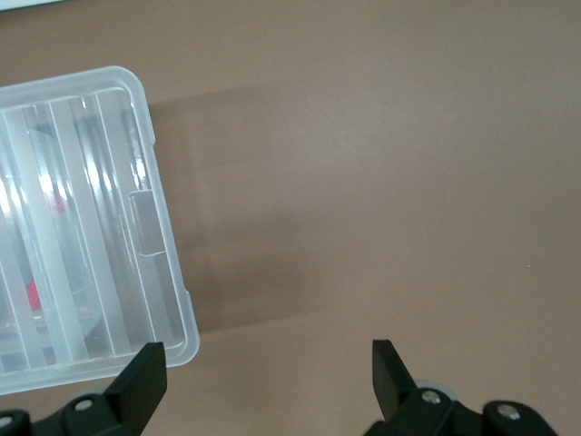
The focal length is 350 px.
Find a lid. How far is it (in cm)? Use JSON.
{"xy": [92, 282], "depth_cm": 51.0}
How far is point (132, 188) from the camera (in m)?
0.48
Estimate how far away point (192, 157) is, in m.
0.62
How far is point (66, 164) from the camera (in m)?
0.49
